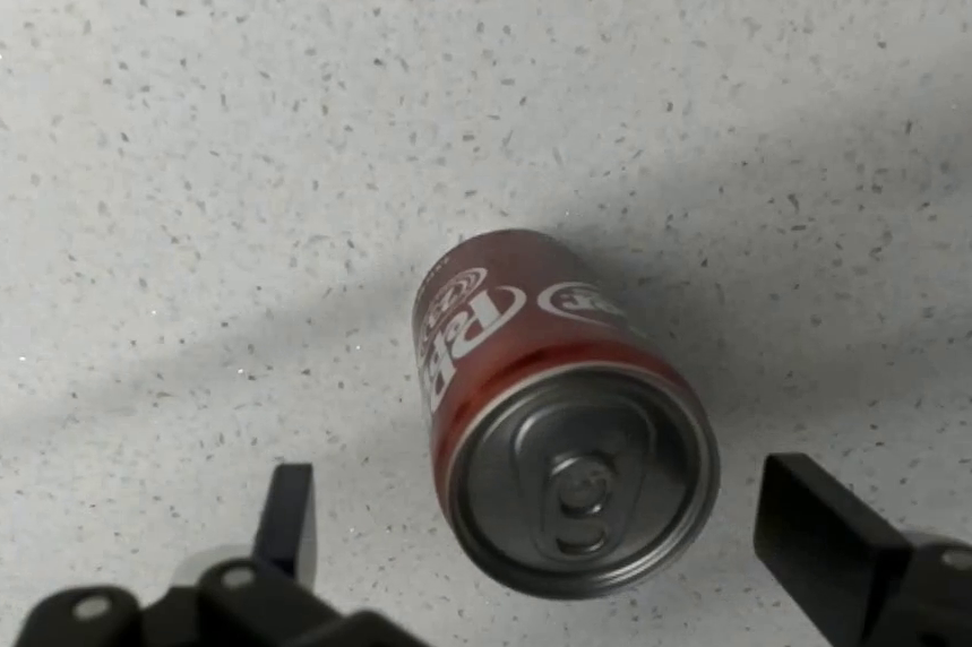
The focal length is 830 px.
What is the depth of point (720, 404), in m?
0.27
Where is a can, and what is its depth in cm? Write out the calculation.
Location: (573, 442)
Opposite edges: (441, 508), (642, 335)
Size in pixels = sqrt((642 - 441)^2 + (508 - 335)^2) = 265 px
Physical size: about 5.3 cm
Depth = focal length * physical size / size in pixels = 830 * 5.3 / 265 = 16.6 cm
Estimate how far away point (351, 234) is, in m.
0.24
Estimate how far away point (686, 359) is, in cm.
26.4
